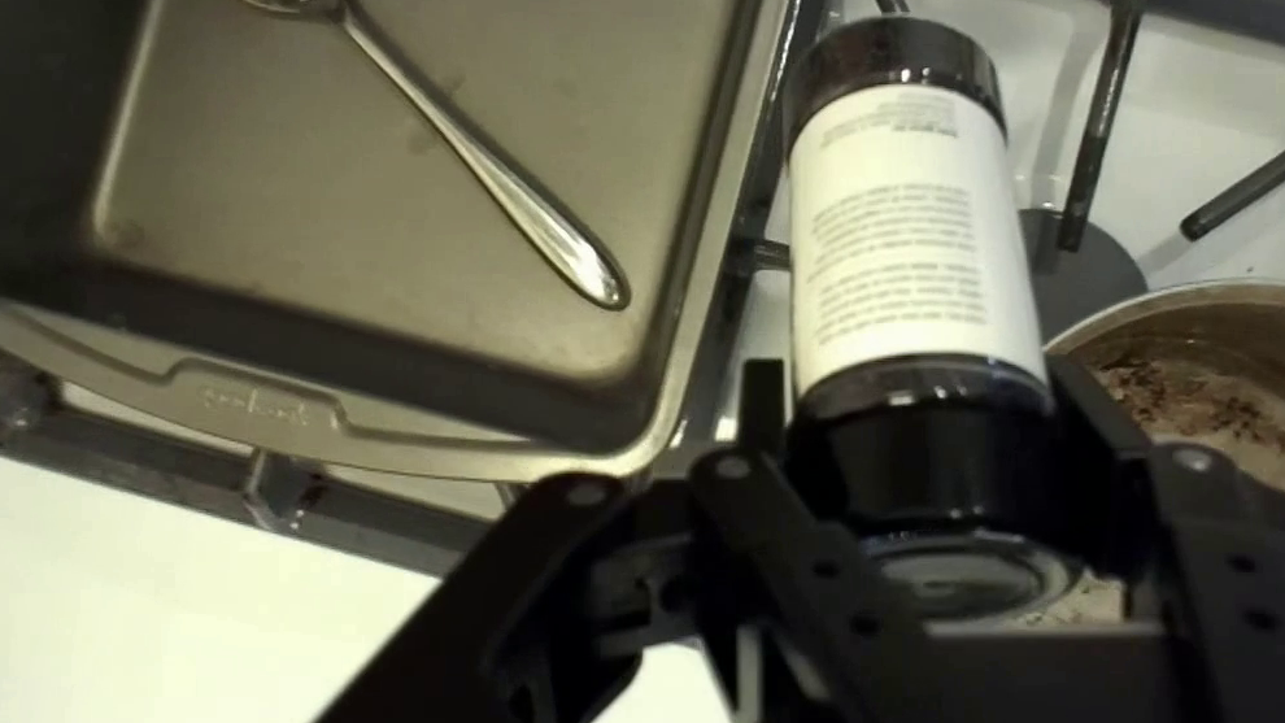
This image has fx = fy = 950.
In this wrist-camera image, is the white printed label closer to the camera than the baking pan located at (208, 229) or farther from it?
Closer.

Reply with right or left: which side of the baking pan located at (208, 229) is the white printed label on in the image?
Right.

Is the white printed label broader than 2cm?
Yep.

